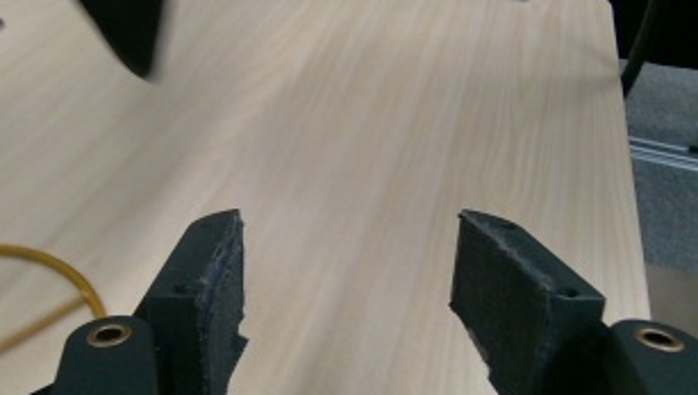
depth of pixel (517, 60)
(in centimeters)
Along the camera's viewing axis, pixel (517, 60) is 39.4 cm out.
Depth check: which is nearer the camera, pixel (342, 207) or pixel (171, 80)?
Between pixel (342, 207) and pixel (171, 80), the lens is nearest to pixel (342, 207).
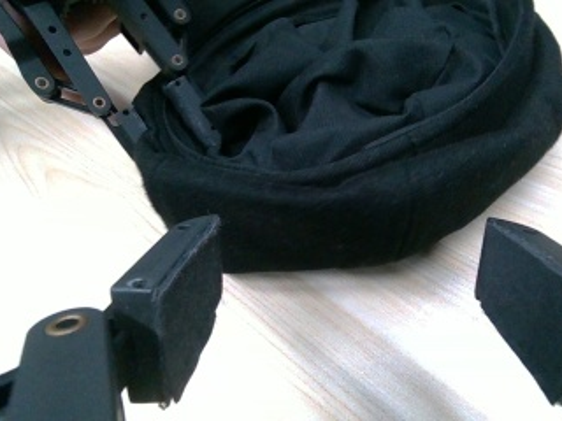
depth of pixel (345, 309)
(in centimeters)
Along the camera's viewing axis, pixel (345, 309) is 15.2 cm out.
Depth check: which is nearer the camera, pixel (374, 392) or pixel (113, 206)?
Between pixel (374, 392) and pixel (113, 206), the lens is nearest to pixel (374, 392).
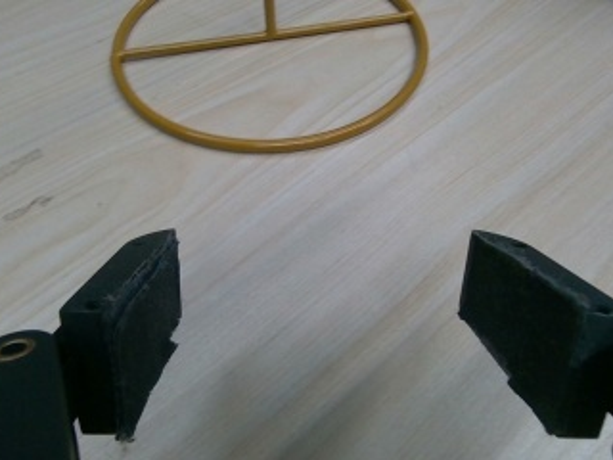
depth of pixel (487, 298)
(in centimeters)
Along the camera's viewing axis, pixel (487, 298) is 9.4 cm out.
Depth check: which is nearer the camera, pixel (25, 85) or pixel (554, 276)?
Between pixel (25, 85) and pixel (554, 276), the lens is nearest to pixel (554, 276).
